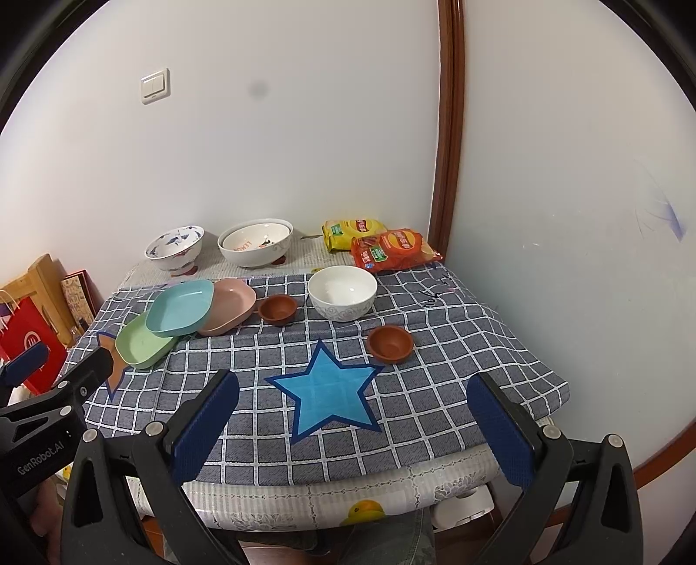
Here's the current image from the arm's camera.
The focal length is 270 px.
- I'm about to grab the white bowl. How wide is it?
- Approximately 119 mm.
